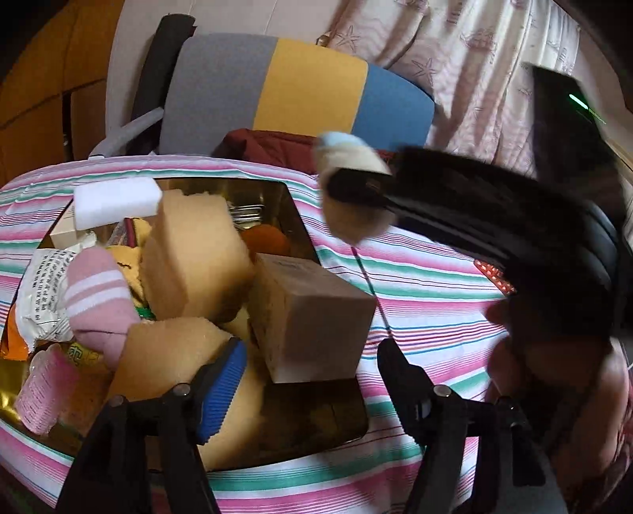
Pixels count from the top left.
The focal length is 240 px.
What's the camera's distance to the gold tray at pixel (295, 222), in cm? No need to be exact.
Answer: approximately 23 cm
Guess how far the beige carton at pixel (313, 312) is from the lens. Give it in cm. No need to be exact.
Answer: approximately 11 cm
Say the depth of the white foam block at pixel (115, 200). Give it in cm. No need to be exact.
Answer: approximately 16 cm
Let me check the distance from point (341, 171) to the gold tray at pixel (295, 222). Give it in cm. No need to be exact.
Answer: approximately 12 cm
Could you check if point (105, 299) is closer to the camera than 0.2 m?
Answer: yes
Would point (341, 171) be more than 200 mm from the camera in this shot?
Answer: no
